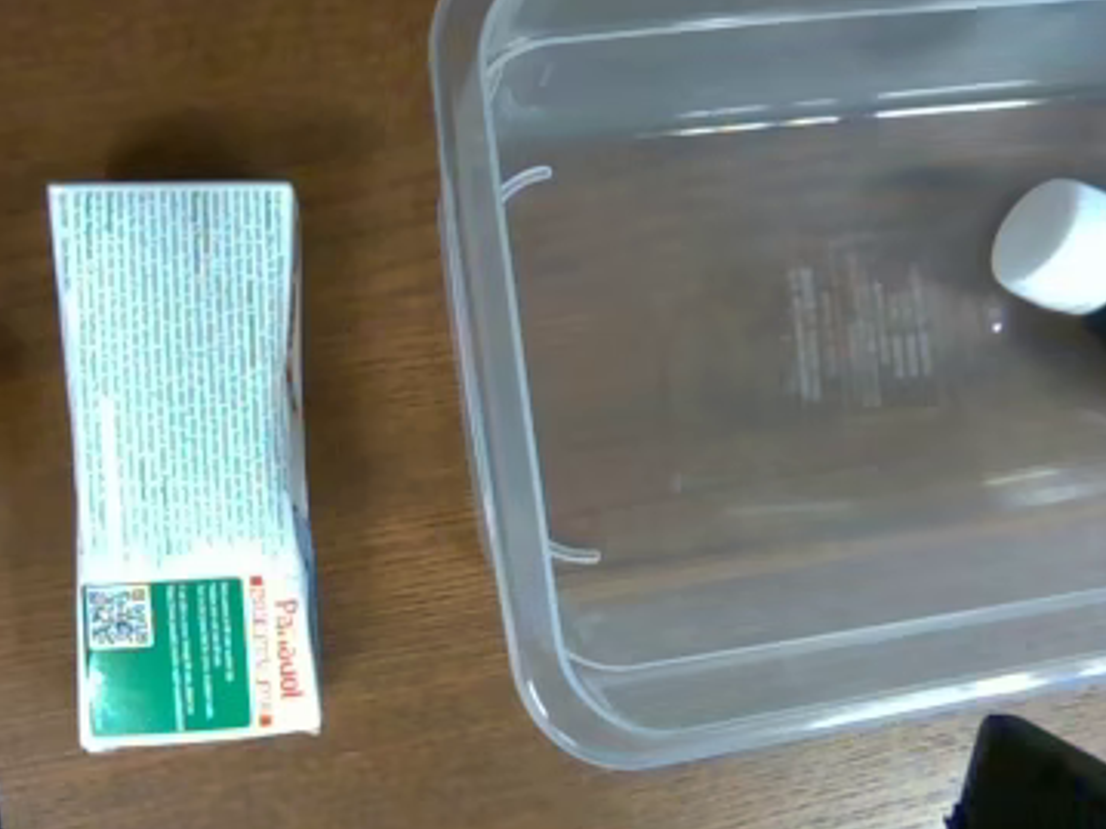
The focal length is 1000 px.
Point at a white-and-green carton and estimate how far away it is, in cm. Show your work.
Position in the image: (170, 251)
Opposite edges: (171, 186), (202, 740)
Apparent span = sqrt((202 - 171)^2 + (740 - 186)^2) = 555 px
Actual span: about 11.7 cm
Depth = focal length * actual span / apparent span = 1000 * 11.7 / 555 = 21.1 cm
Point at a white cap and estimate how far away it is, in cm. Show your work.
Position in the image: (1070, 248)
Opposite edges: (1044, 308), (1091, 190)
Apparent span = sqrt((1091 - 1044)^2 + (308 - 190)^2) = 127 px
Actual span: about 3.0 cm
Depth = focal length * actual span / apparent span = 1000 * 3.0 / 127 = 23.6 cm
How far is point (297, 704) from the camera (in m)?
0.215
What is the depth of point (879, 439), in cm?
26.9
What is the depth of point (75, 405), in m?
0.207
